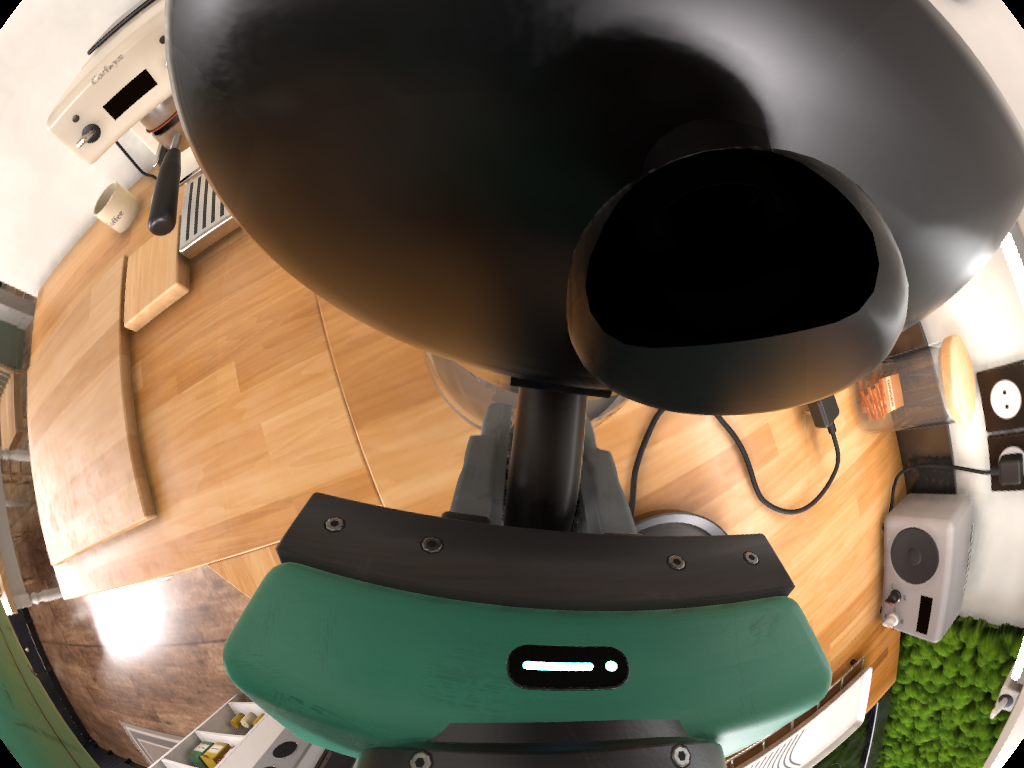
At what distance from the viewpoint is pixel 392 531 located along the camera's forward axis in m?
0.069

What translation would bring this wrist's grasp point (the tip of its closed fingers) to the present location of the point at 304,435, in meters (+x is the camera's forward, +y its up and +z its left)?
(0.177, -0.033, 0.222)

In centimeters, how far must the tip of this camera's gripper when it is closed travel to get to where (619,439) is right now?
21.2

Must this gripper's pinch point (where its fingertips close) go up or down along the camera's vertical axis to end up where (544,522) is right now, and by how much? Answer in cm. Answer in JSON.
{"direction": "down", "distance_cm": 2.0}

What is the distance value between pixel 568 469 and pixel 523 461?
1.3 cm

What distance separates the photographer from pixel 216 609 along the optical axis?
3.557 feet

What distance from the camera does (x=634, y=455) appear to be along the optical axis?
0.349 meters

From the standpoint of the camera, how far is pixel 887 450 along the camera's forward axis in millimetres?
359

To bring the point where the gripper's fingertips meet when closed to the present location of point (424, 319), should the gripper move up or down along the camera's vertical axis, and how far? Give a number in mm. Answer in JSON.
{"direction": "up", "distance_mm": 30}

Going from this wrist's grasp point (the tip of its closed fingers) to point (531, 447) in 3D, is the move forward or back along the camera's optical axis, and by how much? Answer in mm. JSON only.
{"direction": "back", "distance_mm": 60}

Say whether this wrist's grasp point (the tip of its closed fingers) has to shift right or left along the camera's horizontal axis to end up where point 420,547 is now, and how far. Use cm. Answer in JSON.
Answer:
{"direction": "left", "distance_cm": 2.8}

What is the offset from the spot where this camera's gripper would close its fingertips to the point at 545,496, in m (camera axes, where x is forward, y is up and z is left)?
(-0.064, -0.012, 0.001)

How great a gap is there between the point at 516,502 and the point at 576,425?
2.8 centimetres

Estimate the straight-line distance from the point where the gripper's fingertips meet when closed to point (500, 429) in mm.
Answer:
30

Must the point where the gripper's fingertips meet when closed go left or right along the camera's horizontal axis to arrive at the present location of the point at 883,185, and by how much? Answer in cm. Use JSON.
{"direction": "right", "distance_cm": 2.5}

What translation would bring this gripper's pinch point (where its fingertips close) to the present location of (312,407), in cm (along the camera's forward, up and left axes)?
(18.2, -0.5, 21.4)

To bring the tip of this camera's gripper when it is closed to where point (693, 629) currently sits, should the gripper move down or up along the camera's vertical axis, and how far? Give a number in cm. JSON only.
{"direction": "down", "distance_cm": 2.4}

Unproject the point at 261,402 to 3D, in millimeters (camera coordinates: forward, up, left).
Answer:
(343, -20, 271)

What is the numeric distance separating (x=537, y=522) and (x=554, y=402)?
0.113 feet

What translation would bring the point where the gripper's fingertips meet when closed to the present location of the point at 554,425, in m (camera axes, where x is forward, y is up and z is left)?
(-0.059, 0.007, -0.001)
